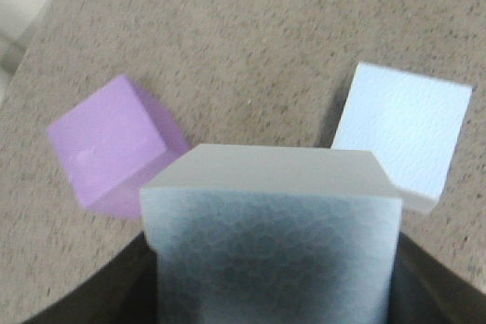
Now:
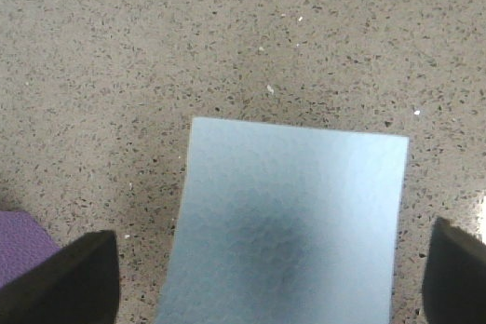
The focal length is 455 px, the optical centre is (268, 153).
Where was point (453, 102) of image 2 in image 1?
out of view
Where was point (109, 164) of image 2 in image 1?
[236, 80]
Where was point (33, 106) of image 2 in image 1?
[183, 26]
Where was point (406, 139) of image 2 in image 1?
moved
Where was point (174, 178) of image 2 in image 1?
[287, 101]
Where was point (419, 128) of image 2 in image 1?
out of view
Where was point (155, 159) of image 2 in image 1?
[273, 84]
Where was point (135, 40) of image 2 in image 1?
out of view
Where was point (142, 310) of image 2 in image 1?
hidden
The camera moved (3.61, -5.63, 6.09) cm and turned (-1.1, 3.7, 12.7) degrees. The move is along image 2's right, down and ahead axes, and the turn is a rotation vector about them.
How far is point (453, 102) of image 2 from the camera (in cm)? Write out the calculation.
Same point in image 1: out of view, so can't triangulate
Depth by eye ≈ 23.3 cm
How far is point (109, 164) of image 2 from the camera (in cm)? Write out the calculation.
Same point in image 1: (236, 80)
Lens distortion: small
Corrected for the turn = (236, 80) rotated by (1.1, -3.7, -12.7) degrees = (190, 83)
Shift in x = 190 - 109 = 81 px
Pixels from centre = 190 - 268 = -78 px
Depth = (focal length * move right - pixels from centre * move ahead) / shift = (455 * 3.61 - (-78) * 6.09) / 81 = (1642.55 - (-475.02)) / 81 = 2117.57 / 81 = 26.1 cm
